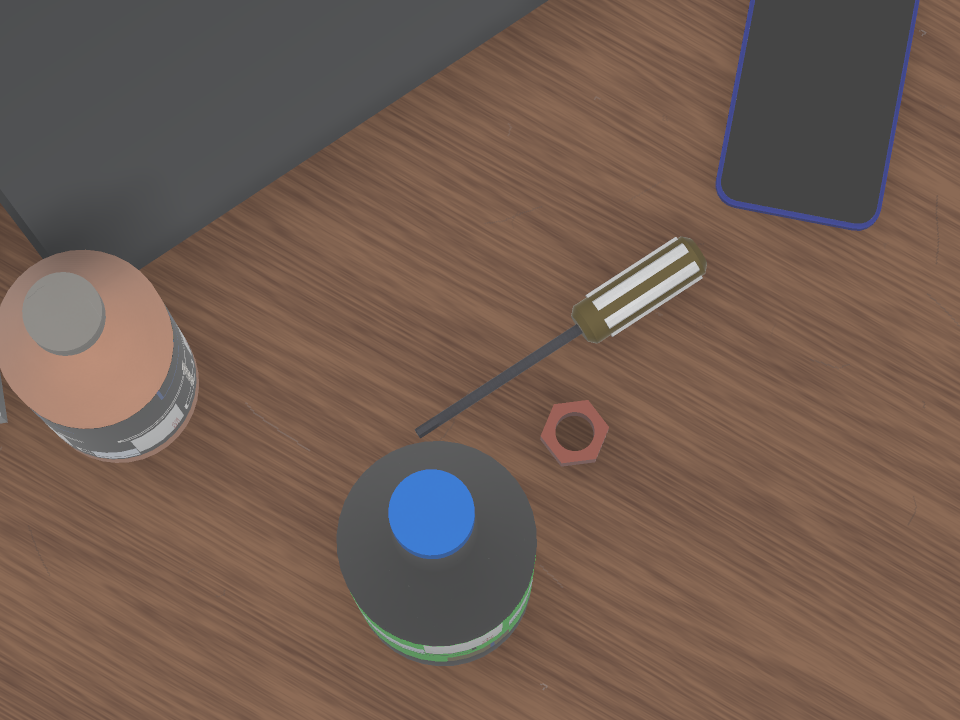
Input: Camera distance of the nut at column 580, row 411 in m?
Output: 1.56 metres
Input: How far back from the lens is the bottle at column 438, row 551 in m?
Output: 1.26 metres
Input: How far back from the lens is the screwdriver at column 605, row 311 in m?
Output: 1.56 metres
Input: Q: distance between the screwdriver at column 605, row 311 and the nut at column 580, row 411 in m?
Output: 0.04 metres
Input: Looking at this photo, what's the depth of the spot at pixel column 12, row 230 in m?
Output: 1.58 metres
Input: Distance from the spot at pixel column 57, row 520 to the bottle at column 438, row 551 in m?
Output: 0.35 metres
